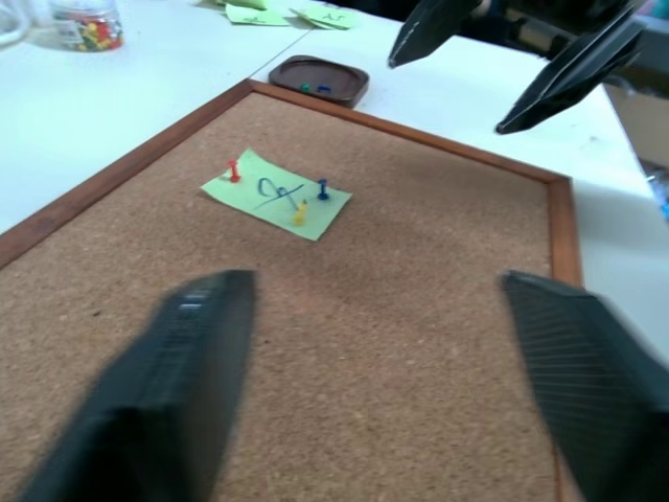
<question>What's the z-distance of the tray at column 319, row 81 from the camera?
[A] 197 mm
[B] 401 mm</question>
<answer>[B]</answer>
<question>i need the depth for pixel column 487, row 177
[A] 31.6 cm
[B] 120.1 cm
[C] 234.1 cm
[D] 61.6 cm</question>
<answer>[A]</answer>
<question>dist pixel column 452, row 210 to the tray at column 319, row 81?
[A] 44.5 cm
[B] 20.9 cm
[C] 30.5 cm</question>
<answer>[B]</answer>
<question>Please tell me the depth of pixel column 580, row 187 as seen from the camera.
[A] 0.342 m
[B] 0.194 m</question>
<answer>[A]</answer>
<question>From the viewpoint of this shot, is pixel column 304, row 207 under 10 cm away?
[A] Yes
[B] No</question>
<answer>[B]</answer>
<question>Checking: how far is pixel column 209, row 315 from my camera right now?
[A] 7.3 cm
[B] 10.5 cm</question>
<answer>[A]</answer>
